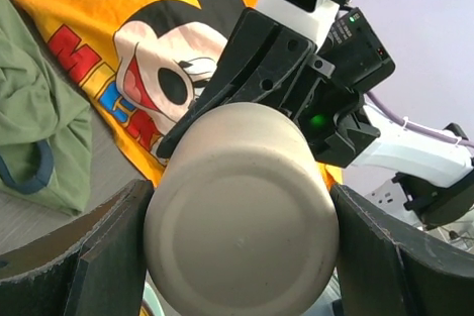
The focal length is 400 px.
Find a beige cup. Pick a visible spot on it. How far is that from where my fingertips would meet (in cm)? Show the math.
Where the fingertips would meet: pixel (241, 189), depth ≈ 14.9 cm
Beige cup: pixel (242, 239), depth ≈ 11.9 cm
Forward = object depth - fingertip depth = 11.9 - 14.9 = -3.0 cm
Right of the fingertips ≈ 0.1 cm
Down from the fingertips ≈ 1.2 cm
Total distance = √(forward² + right² + down²) = √((-3.0)² + 0.1² + 1.2²) = 3.2 cm
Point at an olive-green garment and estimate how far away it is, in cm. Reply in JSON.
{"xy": [5, 122], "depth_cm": 43.4}
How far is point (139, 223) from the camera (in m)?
0.119
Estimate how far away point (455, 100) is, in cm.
84.2
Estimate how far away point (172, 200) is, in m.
0.115
